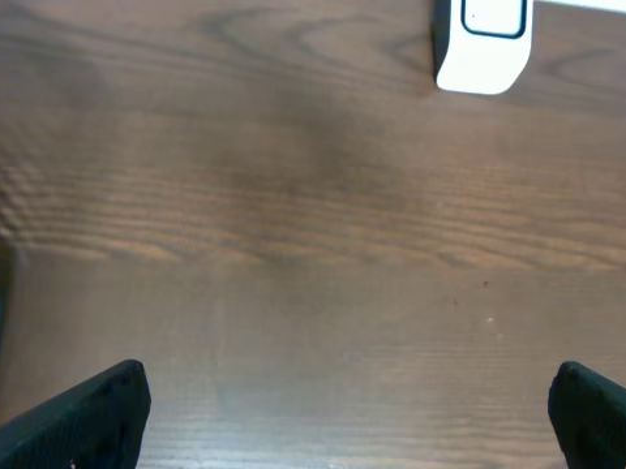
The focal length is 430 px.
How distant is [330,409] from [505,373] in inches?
6.68

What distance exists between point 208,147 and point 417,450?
33.9 cm

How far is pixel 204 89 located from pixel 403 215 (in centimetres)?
23.7

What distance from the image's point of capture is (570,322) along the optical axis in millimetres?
407

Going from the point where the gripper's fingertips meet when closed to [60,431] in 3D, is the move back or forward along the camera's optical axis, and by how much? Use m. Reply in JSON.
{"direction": "back", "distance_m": 0.021}

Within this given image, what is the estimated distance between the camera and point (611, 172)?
0.46 meters

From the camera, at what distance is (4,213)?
1.258 feet

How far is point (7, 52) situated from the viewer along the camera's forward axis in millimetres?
423

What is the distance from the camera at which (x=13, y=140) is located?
40.1 centimetres

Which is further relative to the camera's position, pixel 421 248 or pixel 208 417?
pixel 421 248

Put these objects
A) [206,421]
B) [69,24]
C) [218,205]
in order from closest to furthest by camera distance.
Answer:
[206,421] → [218,205] → [69,24]

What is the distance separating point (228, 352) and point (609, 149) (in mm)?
474

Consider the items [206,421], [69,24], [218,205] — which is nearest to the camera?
[206,421]

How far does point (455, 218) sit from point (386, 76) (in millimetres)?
174

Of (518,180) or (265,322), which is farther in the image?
(518,180)

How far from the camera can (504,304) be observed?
40.5 cm

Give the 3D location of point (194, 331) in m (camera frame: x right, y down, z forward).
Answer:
(-0.101, 0.084, 0.372)

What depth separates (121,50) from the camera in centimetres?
43.6

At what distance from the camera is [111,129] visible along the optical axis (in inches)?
16.27

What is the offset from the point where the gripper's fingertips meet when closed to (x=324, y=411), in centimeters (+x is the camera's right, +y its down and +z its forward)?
(0.4, 11.9, 27.0)

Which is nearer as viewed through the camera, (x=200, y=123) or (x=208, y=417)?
(x=208, y=417)

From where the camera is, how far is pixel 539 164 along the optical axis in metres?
0.45

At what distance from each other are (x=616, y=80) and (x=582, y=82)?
5.0 cm

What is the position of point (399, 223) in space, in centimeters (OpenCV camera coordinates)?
(8.7, -1.1, 41.7)

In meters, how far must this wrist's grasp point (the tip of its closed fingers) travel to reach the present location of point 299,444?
0.30

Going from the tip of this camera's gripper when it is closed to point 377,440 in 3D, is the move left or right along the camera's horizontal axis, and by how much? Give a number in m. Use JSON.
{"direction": "right", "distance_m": 0.050}

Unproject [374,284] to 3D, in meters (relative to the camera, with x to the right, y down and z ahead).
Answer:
(0.059, 0.048, 0.399)
